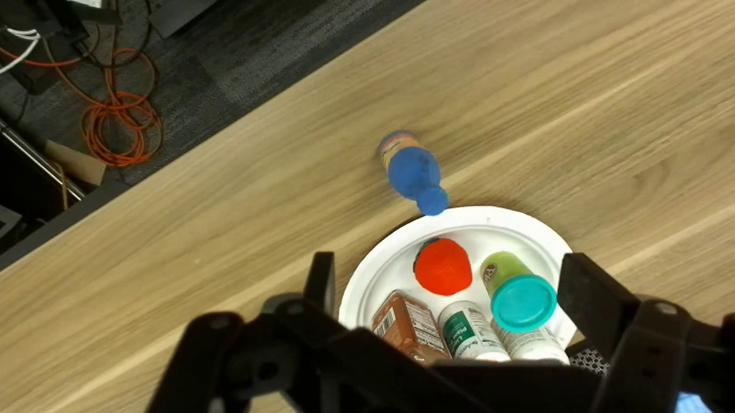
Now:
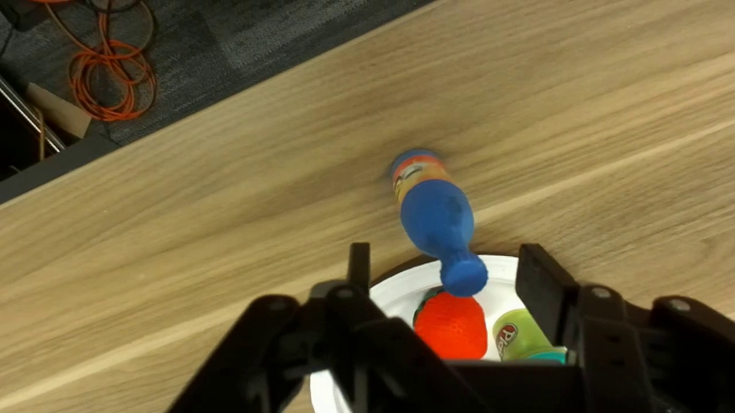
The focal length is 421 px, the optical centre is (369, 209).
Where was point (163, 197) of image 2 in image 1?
[209, 193]
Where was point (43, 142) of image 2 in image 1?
[66, 193]
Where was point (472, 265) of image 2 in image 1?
[436, 191]
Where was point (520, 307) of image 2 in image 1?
[499, 250]
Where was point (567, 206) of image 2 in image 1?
[520, 162]
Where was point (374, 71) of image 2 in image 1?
[356, 77]
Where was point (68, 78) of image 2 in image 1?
[81, 131]
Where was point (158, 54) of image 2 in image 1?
[162, 98]
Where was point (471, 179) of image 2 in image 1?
[442, 149]
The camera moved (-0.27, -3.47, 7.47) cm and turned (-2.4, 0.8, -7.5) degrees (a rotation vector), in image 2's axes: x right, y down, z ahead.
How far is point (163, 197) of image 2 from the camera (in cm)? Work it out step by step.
Match in image 1: (209, 193)
Lens distortion: small
With the camera's turn undone = (209, 193) rotated by (2.4, -0.8, 7.5) degrees = (206, 154)
Parallax in x = 206 − 163 = 43 px
Pixels from centre = 206 − 369 = -163 px
Depth = (focal length × move right − pixels from centre × move ahead) / parallax = (421 × (-0.27) − (-163) × 7.47) / 43 = (-113.67 − (-1217.61)) / 43 = 1103.94 / 43 = 25.7 cm
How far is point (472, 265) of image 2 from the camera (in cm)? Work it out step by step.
Match in image 1: (436, 191)
Lens distortion: small
With the camera's turn undone = (436, 191) rotated by (2.4, -0.8, 7.5) degrees = (433, 182)
Parallax in y = 182 − 265 = -83 px
Pixels from centre = 182 − 209 = -27 px
Depth = (focal length × move down − pixels from centre × move ahead) / parallax = (421 × (-3.47) − (-27) × 7.47) / (-83) = (-1460.87 − (-201.69)) / (-83) = -1259.18 / (-83) = 15.2 cm
